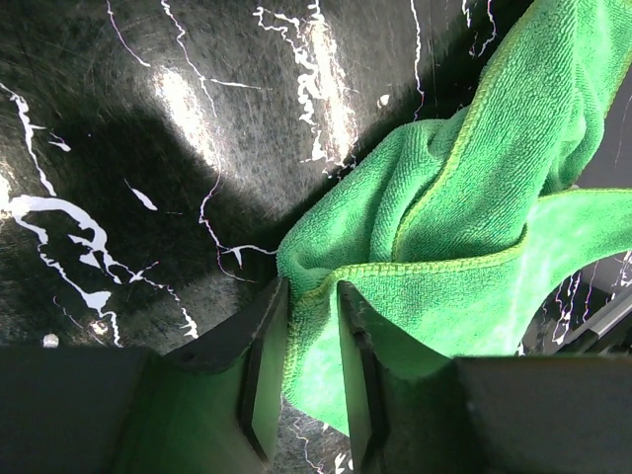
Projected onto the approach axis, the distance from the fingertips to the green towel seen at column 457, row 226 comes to 3.3 cm.
